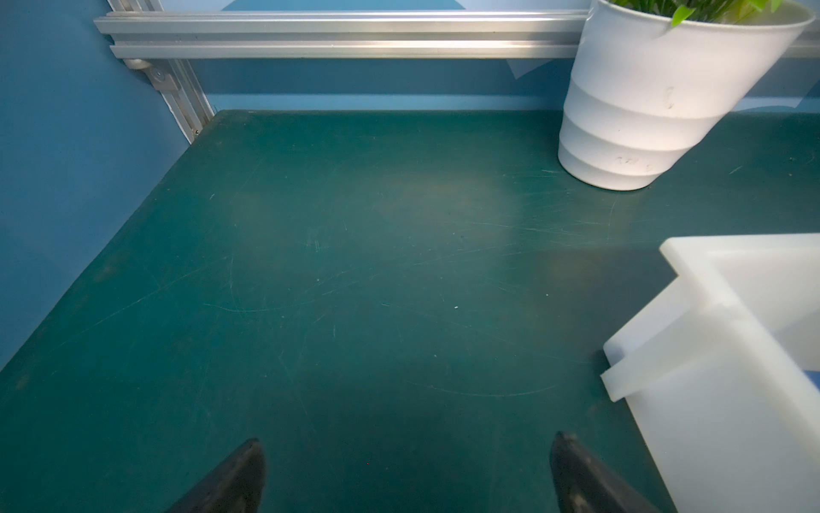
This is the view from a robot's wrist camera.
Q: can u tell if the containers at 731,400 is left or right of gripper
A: Hmm, right.
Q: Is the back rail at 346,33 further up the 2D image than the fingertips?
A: Yes.
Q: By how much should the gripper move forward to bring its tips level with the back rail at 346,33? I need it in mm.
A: Roughly 301 mm.
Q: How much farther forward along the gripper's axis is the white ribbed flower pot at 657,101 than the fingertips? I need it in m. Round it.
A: 0.16 m along the approach axis.
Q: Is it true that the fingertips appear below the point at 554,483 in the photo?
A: No.
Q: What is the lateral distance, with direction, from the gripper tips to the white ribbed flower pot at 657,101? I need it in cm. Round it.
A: 17 cm right, roughly.
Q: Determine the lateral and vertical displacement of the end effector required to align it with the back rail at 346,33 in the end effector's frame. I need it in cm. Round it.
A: Move 6 cm left and 16 cm up.
